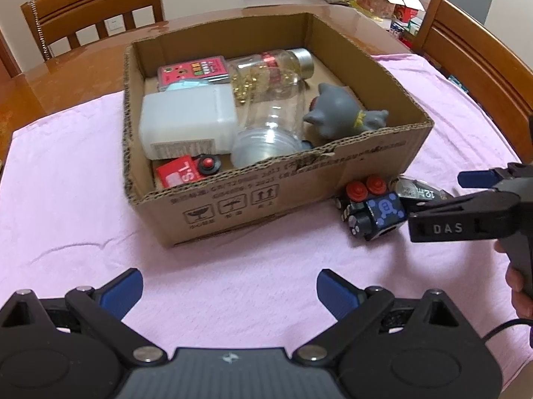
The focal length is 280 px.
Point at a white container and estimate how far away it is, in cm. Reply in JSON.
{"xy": [192, 122], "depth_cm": 22.1}
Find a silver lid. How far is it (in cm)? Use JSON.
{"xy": [304, 57], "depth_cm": 27.5}
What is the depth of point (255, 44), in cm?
34.0
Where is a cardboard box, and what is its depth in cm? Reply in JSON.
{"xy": [236, 198], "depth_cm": 19.0}
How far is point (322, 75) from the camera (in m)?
0.319
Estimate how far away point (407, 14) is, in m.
2.120
